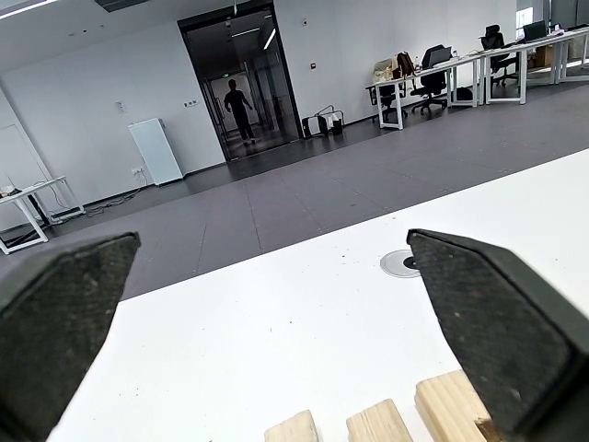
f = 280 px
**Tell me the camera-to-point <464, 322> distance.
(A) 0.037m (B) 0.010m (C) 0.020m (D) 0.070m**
D

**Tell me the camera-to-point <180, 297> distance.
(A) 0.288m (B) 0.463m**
B

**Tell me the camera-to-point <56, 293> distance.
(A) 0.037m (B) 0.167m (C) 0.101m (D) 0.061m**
D

